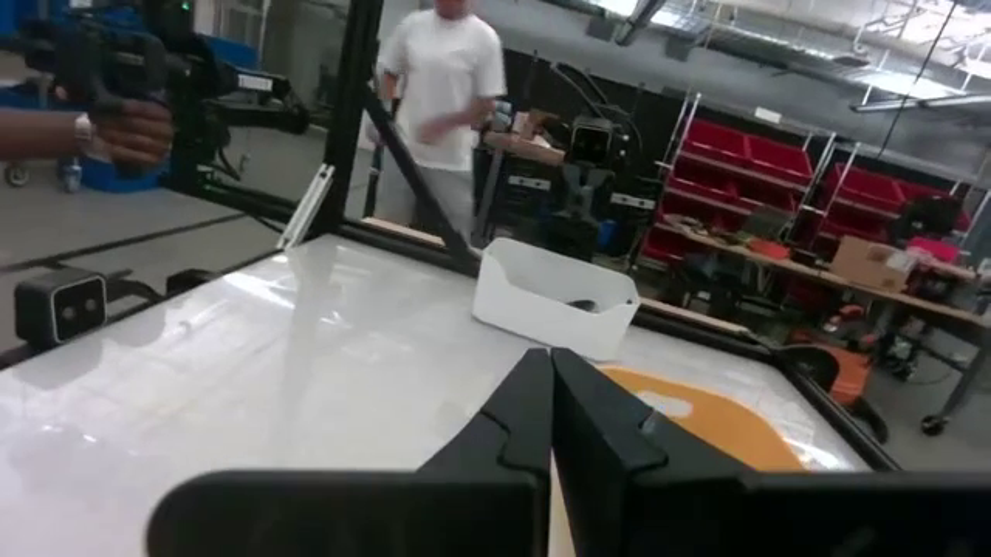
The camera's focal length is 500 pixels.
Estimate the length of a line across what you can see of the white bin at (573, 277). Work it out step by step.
True size ~ 18.2 cm
Edges: (480, 275), (629, 323)
Size in the image = sqrt((629 - 480)**2 + (323 - 275)**2) = 157 px
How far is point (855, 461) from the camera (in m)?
0.53
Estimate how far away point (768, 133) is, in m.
4.30
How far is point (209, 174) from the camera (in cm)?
79.8
